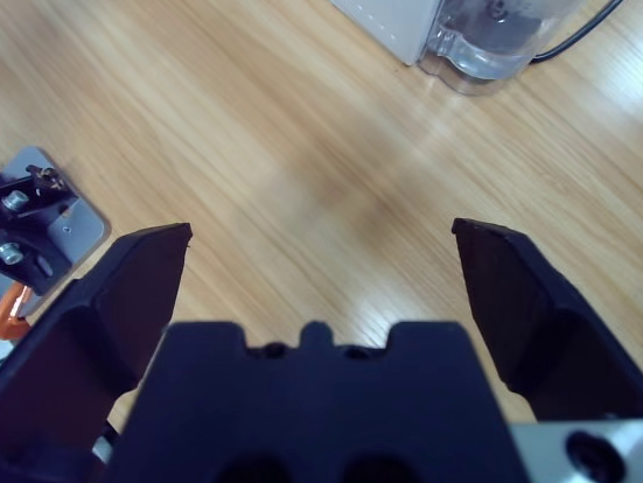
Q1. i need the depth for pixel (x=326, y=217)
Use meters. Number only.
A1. 0.282

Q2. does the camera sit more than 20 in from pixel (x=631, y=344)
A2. No

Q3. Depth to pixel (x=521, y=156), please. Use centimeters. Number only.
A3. 27.7

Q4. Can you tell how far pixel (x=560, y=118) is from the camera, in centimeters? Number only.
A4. 27.7

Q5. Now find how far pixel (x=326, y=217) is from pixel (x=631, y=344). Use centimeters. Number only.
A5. 25.2

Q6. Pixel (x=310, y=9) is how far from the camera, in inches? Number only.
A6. 11.7

